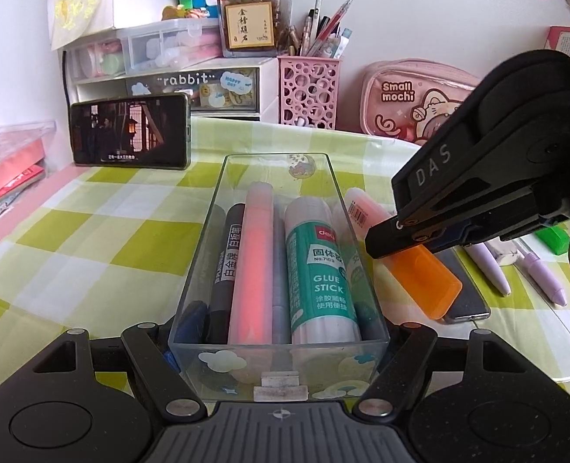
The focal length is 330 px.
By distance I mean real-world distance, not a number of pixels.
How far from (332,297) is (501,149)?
8.6 centimetres

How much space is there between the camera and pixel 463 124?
0.280 feet

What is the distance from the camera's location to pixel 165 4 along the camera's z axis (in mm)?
294

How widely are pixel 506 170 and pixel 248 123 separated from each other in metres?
0.25

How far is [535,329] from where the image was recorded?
0.481 feet

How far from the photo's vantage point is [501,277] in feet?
0.56

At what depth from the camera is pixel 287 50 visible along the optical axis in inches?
14.70

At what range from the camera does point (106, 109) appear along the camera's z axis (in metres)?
0.30

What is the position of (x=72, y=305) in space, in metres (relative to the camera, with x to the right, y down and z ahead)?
(-0.127, 0.044, 0.161)

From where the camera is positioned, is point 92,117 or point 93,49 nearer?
point 93,49

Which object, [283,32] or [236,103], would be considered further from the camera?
[283,32]

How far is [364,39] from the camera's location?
371mm

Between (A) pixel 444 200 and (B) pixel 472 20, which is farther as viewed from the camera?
(B) pixel 472 20

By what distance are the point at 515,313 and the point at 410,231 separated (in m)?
0.10

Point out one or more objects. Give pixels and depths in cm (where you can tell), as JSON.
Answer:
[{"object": "black marker", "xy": [225, 265]}, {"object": "glue stick", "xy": [319, 273], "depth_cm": 14.3}, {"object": "clear plastic box", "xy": [282, 162]}, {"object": "pink highlighter", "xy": [254, 265]}]

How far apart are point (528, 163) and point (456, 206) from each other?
36mm

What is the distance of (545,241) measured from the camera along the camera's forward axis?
0.707ft

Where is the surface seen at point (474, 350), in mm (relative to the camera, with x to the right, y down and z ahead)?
(53, 33, 75)
